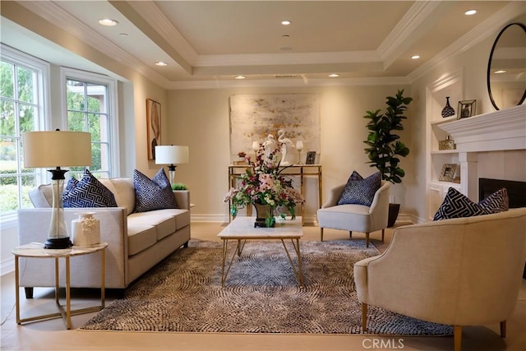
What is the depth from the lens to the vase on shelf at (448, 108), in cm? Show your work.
Opposite edges: (448, 96), (448, 117)
True size across the line of sight ~ 26.9 cm
Size in pixels = 117 - 96 = 21 px
Focal length ~ 380 px
Distance = focal length * true size / size in pixels = 380 * 26.9 / 21 = 486.8 cm
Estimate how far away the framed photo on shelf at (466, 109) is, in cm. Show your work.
Opposite edges: (466, 100), (466, 117)
True size across the line of sight ~ 18.9 cm
Size in pixels = 117 - 100 = 17 px
Distance = focal length * true size / size in pixels = 380 * 18.9 / 17 = 422.5 cm
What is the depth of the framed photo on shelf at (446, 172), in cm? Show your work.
Opposite edges: (438, 180), (457, 165)
True size across the line of sight ~ 31.5 cm
Size in pixels = sqrt((457 - 438)**2 + (180 - 165)**2) = 24 px
Distance = focal length * true size / size in pixels = 380 * 31.5 / 24 = 498.8 cm
